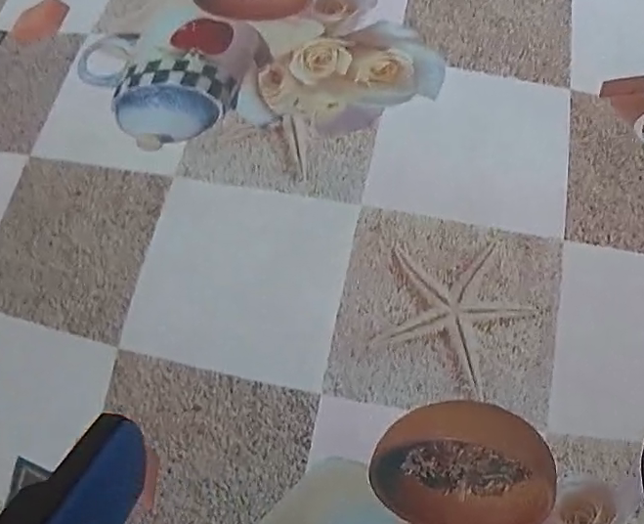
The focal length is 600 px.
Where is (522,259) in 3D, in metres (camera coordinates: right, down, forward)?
(0.061, -0.001, 0.177)

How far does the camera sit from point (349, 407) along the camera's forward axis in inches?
6.55

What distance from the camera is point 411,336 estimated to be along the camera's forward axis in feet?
0.56

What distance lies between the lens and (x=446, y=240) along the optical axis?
7.15 inches

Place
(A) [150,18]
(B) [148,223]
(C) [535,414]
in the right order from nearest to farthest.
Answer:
(C) [535,414]
(B) [148,223]
(A) [150,18]

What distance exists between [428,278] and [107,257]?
10.4 cm

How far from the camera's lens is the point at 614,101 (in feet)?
0.63

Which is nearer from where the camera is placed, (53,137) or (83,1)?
(53,137)

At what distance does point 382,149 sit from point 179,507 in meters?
0.13

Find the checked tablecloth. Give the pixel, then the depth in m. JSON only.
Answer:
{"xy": [272, 198], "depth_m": 0.193}

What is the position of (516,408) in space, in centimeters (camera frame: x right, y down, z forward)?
(5.5, 4.2, 16.1)

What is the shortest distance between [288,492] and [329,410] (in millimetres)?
26

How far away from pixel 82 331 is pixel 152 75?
0.10m

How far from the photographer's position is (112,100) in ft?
0.71

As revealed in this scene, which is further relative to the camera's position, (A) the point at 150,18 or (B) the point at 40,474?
(A) the point at 150,18

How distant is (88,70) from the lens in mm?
222

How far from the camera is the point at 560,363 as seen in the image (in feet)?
0.54

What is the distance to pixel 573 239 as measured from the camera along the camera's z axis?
0.18m
